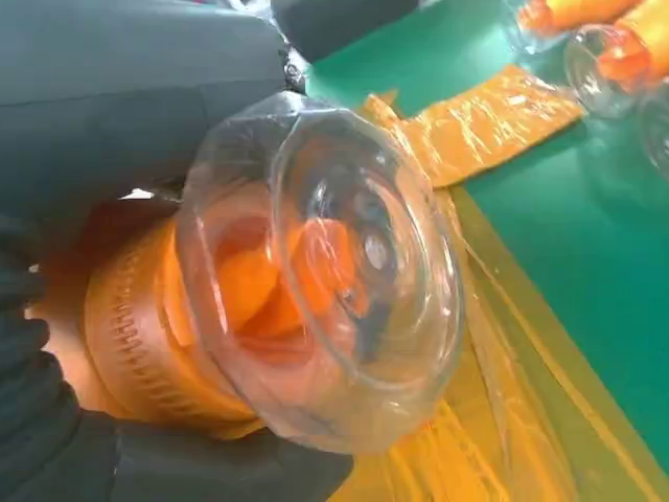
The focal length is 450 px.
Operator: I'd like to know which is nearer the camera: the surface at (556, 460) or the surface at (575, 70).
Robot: The surface at (556, 460) is closest.
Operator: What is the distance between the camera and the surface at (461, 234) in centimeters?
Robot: Around 28.5 cm.
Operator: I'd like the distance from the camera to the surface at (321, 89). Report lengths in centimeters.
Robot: Close to 64.4 cm.
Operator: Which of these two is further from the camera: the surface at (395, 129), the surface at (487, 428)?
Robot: Probably the surface at (395, 129).
